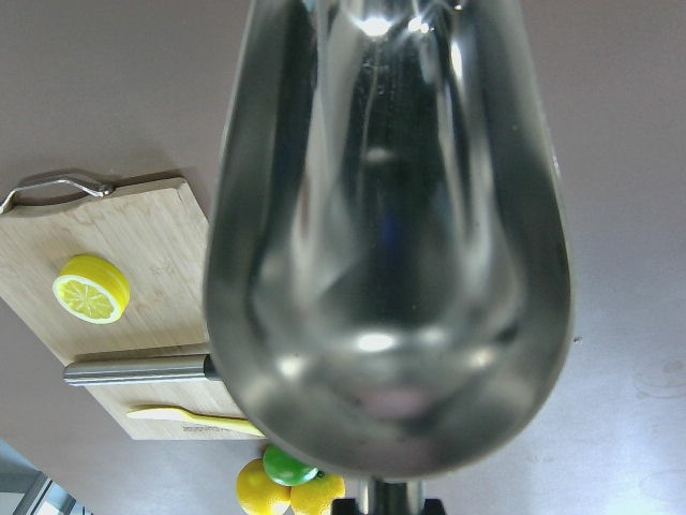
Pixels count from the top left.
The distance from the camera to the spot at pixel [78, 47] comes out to 31.9 centimetres.
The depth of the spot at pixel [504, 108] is 16.9 centimetres.
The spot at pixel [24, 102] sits 35.1 centimetres from the camera.
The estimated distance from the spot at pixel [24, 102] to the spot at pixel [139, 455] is 50.7 centimetres.
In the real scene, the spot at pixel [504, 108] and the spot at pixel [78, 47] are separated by 28.4 centimetres, point to point.
